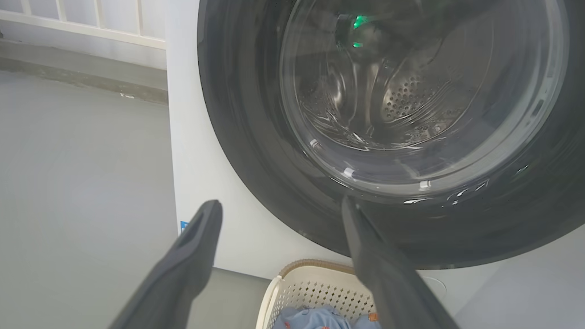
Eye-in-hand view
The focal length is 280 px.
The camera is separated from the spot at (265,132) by 14.7 inches.
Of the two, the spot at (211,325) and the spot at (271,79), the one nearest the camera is the spot at (271,79).
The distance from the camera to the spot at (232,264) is 22.1 inches.
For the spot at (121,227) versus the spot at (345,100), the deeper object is the spot at (121,227).
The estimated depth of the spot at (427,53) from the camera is 14.2 inches.
